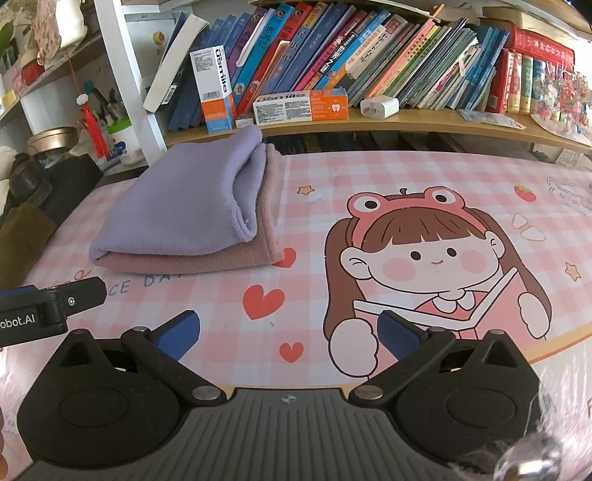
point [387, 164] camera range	34 cm.
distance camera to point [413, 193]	29 cm.
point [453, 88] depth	36 cm.
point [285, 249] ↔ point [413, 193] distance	16 cm.
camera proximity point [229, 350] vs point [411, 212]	Point [229, 350].
